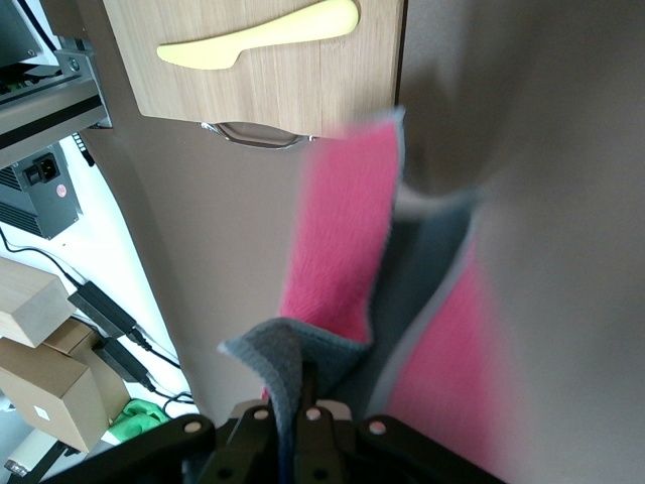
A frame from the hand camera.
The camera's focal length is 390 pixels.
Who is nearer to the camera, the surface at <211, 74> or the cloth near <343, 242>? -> the cloth near <343, 242>
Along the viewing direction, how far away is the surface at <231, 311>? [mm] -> 537 millimeters
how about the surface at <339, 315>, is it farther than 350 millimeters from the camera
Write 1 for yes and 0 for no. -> 0
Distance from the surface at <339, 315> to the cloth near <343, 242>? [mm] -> 40 millimeters
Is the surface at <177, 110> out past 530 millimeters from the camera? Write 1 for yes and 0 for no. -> 0
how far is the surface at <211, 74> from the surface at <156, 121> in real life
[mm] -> 99 millimeters
